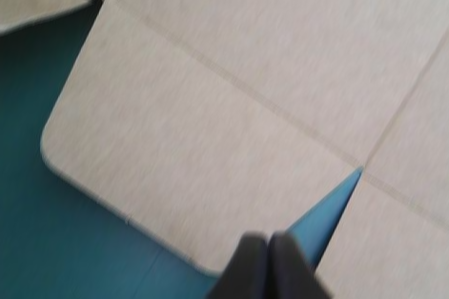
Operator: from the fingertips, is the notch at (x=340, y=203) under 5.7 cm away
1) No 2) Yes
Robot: 1
